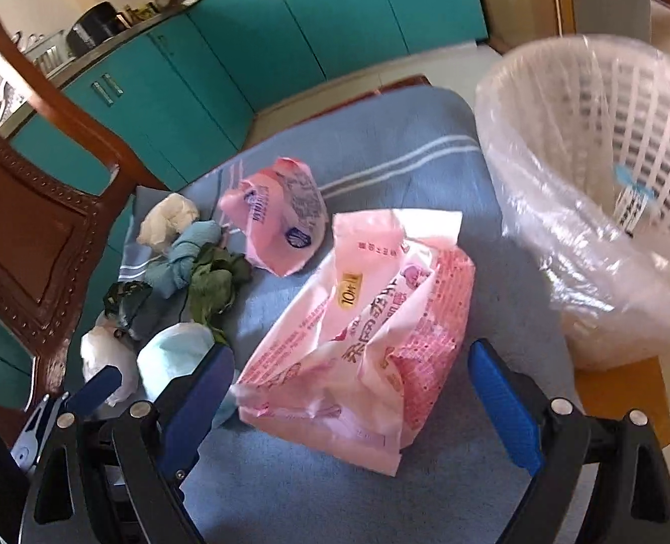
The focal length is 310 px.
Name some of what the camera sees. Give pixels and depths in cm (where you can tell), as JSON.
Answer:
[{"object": "white lined mesh basket", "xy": [624, 184]}, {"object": "crumpled pink wrapper", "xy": [357, 329], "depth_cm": 12.0}]

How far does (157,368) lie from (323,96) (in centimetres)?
146.8

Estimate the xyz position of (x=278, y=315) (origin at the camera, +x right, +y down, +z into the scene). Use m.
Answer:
(-0.038, 0.029, 0.204)

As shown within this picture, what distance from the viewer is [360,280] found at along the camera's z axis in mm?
142

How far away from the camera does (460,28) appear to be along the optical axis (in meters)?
1.025

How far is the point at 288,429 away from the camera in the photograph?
13.2 centimetres

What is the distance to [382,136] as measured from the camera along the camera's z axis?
24.6cm

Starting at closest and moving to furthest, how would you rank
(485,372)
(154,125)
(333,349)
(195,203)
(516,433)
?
(516,433) < (485,372) < (333,349) < (195,203) < (154,125)

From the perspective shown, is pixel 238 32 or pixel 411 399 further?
pixel 238 32

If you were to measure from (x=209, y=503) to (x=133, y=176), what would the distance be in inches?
16.00

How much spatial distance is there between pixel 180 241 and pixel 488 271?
0.252m

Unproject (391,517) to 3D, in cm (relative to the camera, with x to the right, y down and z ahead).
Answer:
(2.4, 11.6, 11.0)

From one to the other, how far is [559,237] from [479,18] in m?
1.555

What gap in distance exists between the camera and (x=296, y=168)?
21.0 cm

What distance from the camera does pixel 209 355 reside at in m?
0.100

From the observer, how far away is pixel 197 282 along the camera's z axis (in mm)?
217

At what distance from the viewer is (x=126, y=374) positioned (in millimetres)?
217

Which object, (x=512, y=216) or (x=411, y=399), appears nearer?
(x=411, y=399)
